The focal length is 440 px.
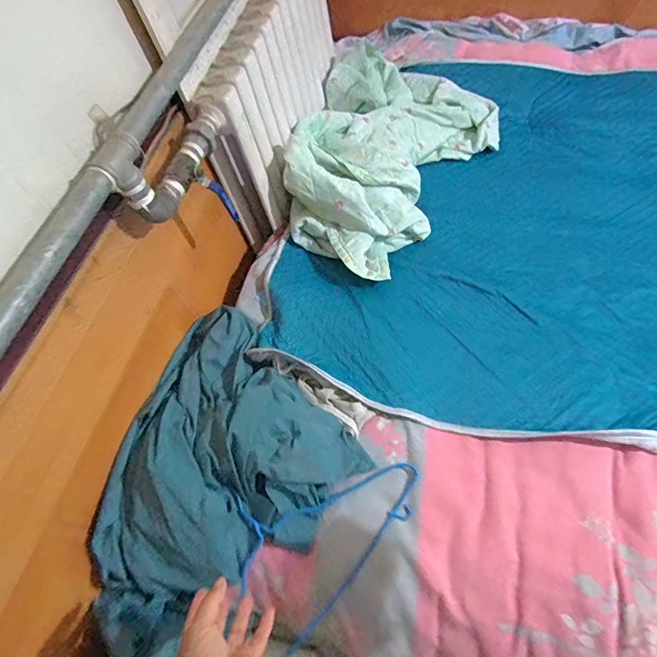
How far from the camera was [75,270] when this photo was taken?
59.5 cm

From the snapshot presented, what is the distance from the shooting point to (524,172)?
3.514ft

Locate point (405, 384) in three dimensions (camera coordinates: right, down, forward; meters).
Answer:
(0.132, 0.096, 0.761)

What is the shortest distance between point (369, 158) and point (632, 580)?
857mm

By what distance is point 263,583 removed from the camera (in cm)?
67.6

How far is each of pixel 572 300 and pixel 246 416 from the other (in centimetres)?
64.0

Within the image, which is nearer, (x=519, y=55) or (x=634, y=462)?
(x=634, y=462)

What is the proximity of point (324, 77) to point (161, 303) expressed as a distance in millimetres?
842

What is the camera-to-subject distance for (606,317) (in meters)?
0.822

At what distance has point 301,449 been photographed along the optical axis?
26.41 inches

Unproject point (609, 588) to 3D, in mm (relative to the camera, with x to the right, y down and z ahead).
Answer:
(380, 352, 596)

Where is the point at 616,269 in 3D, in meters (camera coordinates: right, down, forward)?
(0.579, -0.118, 0.887)

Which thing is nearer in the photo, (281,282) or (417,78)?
(281,282)

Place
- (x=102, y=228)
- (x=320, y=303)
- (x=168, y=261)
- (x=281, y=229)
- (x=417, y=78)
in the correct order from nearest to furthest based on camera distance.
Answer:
(x=102, y=228), (x=168, y=261), (x=320, y=303), (x=281, y=229), (x=417, y=78)

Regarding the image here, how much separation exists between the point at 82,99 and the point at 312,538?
70.4 cm

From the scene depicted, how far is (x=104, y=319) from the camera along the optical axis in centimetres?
64.9

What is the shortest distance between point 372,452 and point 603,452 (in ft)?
1.177

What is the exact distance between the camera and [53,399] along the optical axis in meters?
0.593

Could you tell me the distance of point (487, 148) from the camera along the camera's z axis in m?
1.076

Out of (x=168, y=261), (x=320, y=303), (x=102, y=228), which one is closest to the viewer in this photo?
(x=102, y=228)

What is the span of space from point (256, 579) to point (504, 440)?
44.1cm

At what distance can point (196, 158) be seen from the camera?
2.347 ft

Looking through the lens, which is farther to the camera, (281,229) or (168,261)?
(281,229)
